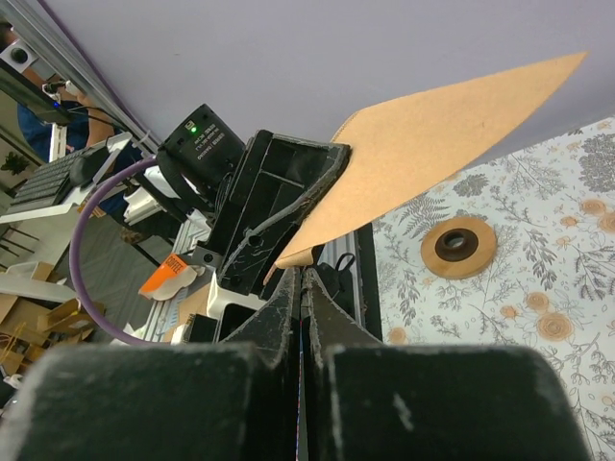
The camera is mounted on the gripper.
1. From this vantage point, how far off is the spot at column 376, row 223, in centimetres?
I'd estimate 76.4 centimetres.
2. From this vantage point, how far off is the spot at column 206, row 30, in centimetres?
I'd estimate 62.3 centimetres.
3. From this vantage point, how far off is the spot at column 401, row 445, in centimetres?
I'd estimate 2.9 centimetres.
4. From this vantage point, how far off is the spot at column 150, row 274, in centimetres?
I'd estimate 272.1 centimetres.
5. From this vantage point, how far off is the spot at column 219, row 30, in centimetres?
I'd estimate 62.2 centimetres.
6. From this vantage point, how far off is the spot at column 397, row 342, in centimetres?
I'd estimate 58.1 centimetres.
